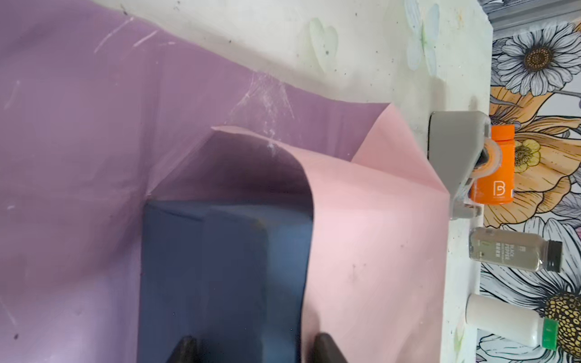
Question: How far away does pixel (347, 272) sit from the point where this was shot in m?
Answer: About 0.11 meters

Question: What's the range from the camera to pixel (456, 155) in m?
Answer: About 0.36 meters

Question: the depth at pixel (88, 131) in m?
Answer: About 0.11 meters

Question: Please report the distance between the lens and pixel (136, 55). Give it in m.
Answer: About 0.12 meters

